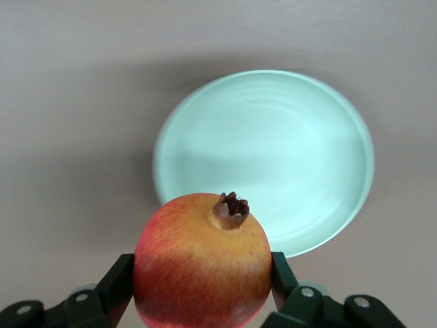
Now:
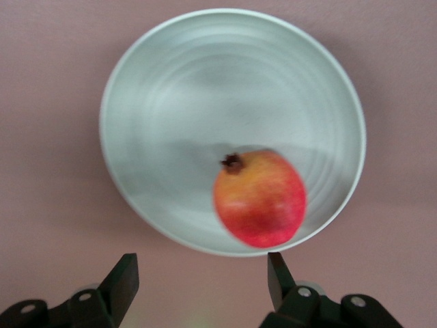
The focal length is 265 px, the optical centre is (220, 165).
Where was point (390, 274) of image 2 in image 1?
[399, 258]
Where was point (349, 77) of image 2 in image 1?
[353, 108]
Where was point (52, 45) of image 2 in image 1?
[109, 100]
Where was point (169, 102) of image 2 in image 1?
[211, 137]
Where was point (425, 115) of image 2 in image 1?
[412, 131]
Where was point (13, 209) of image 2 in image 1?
[63, 242]
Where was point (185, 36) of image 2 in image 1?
[226, 88]
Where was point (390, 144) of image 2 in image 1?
[389, 155]
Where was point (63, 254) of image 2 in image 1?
hidden
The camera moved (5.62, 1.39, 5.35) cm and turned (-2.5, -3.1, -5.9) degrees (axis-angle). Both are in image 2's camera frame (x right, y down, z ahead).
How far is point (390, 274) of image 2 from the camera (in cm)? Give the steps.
Match in image 1: (399, 258)
Lens distortion: small
With the camera's turn undone = (399, 258) rotated by (2.5, 3.1, 5.9) degrees = (407, 267)
Disparity in x = 407 - 390 = 17 px
Pixels from centre = 407 - 220 = 187 px
Depth = (focal length × move right - pixels from centre × move ahead) / disparity = (265 × 5.62 - 187 × 5.35) / 17 = (1489.3 - 1000.45) / 17 = 488.85 / 17 = 28.8 cm
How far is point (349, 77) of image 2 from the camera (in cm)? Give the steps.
Match in image 1: (353, 108)
Lens distortion: small
With the camera's turn undone = (353, 108) rotated by (2.5, 3.1, 5.9) degrees = (379, 109)
Disparity in y = 109 - 77 = 32 px
Pixels from centre = 109 - 165 = -56 px
Depth = (focal length × move down - pixels from centre × move ahead) / disparity = (265 × 1.39 - (-56) × 5.35) / 32 = (368.35 - (-299.6)) / 32 = 667.95 / 32 = 20.9 cm
